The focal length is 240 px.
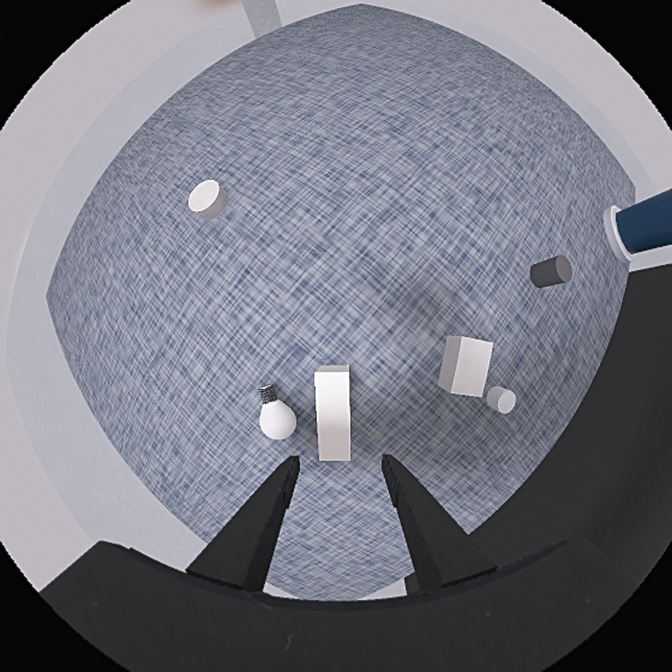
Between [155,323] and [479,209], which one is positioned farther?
[155,323]

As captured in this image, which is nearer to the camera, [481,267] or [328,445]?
[328,445]

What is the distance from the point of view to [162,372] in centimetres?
21.5

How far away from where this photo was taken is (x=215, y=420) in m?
0.212

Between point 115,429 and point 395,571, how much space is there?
42.2 centimetres

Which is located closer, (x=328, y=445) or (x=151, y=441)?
(x=328, y=445)

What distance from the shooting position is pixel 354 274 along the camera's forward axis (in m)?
0.200

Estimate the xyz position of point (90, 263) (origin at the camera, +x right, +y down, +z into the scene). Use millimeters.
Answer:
(-371, -110, 224)

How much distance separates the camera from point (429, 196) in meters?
0.194

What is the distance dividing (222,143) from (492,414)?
1.376 ft

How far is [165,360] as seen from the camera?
215mm

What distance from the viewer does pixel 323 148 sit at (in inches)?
7.84

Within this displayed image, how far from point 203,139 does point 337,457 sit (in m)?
0.384

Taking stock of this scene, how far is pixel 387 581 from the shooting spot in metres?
0.205

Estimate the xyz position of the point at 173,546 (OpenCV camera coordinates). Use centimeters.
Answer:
(-127.1, 164.6, 109.2)

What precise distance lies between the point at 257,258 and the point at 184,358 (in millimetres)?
123

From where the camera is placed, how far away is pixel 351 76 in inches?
7.62
